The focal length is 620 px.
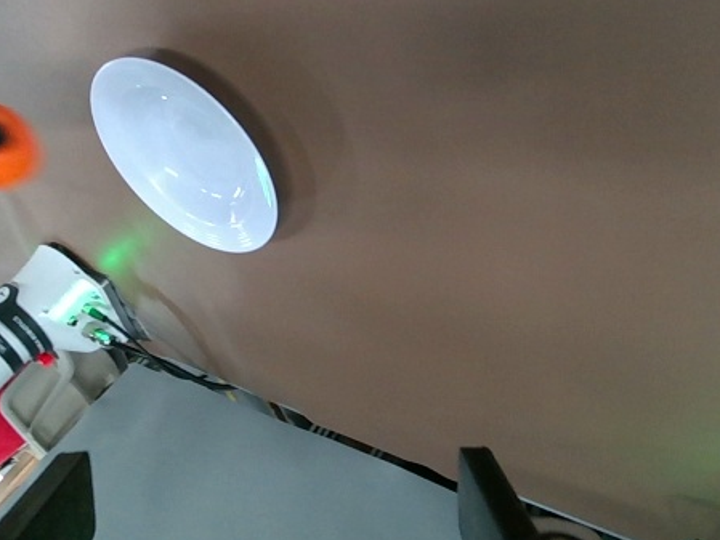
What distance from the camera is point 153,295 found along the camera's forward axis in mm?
921

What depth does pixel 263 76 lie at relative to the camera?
1.583ft

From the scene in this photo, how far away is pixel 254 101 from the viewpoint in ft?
1.671

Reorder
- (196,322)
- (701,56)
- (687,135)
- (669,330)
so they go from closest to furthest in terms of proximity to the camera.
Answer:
(701,56), (687,135), (669,330), (196,322)

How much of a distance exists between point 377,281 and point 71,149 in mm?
426

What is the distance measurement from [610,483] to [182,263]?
21.53 inches

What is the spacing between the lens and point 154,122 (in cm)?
58.3

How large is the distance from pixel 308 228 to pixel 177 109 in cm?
16.5

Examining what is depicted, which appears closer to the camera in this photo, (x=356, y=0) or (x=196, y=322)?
(x=356, y=0)

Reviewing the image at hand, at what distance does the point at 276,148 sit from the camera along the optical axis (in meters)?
0.537

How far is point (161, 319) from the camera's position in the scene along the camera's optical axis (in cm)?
97.4

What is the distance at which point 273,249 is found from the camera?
0.655 m

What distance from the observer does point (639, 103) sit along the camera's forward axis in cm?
35.1

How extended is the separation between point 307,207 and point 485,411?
284mm

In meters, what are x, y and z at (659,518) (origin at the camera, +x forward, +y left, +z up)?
(0.633, -0.289, -0.240)

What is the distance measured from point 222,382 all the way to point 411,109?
72.5cm

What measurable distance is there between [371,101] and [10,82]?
50.6 cm

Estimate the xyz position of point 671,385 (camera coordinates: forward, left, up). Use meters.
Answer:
(0.497, -0.238, -0.088)

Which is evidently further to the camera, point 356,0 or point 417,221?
point 417,221

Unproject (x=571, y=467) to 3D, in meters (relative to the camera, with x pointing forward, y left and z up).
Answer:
(0.652, -0.212, -0.198)

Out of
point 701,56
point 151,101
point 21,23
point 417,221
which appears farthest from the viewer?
point 21,23

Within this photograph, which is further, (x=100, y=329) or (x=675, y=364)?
(x=100, y=329)

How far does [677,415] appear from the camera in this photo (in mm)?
517
